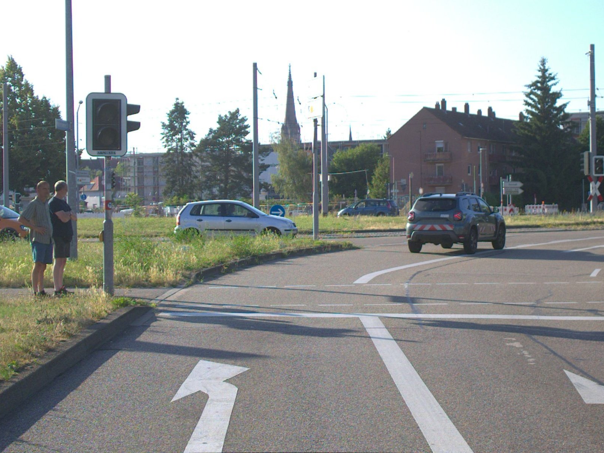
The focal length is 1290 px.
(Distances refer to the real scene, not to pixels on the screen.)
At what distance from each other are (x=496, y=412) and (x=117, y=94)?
1211 centimetres

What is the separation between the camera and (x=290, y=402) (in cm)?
977

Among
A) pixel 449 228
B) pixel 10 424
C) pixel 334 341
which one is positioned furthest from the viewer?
pixel 449 228

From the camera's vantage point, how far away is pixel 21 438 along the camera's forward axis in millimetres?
8165

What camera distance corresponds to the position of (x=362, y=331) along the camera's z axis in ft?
49.5

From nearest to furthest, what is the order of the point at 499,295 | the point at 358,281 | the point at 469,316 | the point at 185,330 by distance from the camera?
the point at 185,330, the point at 469,316, the point at 499,295, the point at 358,281

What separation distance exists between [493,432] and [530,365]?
11.6 feet

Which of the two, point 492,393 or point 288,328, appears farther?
point 288,328

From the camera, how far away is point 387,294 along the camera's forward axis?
20793mm

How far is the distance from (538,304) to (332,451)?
38.4 ft

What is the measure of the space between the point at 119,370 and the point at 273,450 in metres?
3.77

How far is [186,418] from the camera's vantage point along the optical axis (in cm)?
900

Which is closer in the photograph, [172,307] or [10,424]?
[10,424]

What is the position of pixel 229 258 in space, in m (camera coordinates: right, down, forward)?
(-1.56, 0.67, 27.70)

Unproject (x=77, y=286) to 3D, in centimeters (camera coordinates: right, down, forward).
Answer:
(-359, 96, 2061)

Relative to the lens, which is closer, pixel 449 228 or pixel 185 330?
pixel 185 330

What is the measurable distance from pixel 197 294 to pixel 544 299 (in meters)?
5.46

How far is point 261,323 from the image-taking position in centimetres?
1589

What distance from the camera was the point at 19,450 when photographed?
25.8 ft

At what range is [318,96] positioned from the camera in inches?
1502

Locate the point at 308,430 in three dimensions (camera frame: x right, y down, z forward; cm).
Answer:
(4, 136, 867)

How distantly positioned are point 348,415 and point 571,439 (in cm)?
165

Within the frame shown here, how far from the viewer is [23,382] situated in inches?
378
